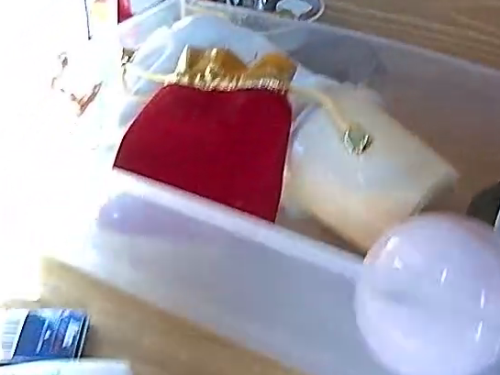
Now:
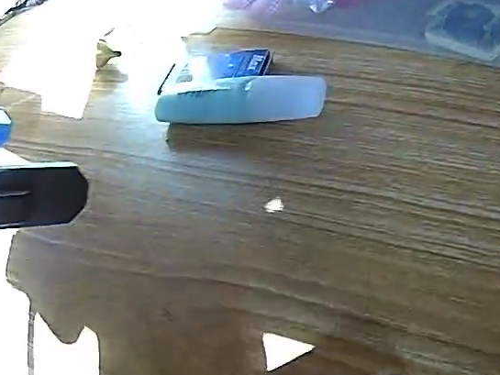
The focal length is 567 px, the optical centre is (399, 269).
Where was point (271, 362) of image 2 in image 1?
out of view
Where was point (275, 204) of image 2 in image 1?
out of view
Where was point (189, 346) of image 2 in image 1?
out of view
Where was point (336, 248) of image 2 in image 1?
out of view
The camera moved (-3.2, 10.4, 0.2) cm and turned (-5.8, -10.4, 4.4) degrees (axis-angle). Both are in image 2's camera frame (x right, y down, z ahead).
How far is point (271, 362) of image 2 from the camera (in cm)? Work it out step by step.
Match in image 1: out of view, so can't triangulate
Depth ≈ 14.6 cm
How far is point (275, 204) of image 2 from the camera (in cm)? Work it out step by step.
Match in image 1: out of view, so can't triangulate
Depth ≈ 18.3 cm
